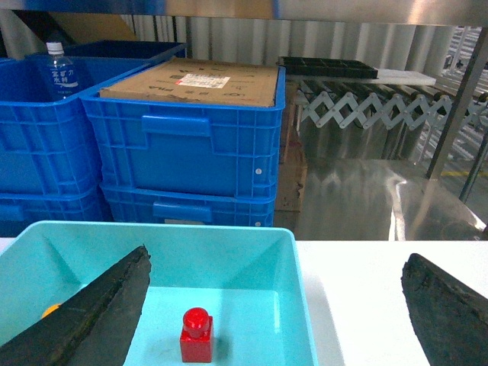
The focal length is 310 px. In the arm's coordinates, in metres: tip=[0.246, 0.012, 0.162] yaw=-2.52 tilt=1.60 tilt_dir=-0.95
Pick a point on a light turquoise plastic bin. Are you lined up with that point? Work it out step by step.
Light turquoise plastic bin: pixel (301, 304)
Spot straight below the gripper: below the image
Offset right in the image ≈ 0.039 m
Offset up in the image ≈ 0.117 m
Image right, in the arm's axes = (cos(yaw), sin(yaw)) = (cos(-2.52), sin(-2.52)) = (-0.813, -0.582)
Image up, in the arm's axes = (-sin(yaw), cos(yaw)) = (0.582, -0.813)
Move = offset right * image right + offset up * image up = 0.039 * (-0.813, -0.582) + 0.117 * (0.582, -0.813) = (0.036, -0.118) m
Goal = tip + move = (0.246, 0.012) + (0.036, -0.118) = (0.282, -0.106) m
Distance to move = sqrt(0.036^2 + (-0.118)^2) = 0.123 m
Lined up (within 0.02 m)? 0.123 >= 0.02, so no
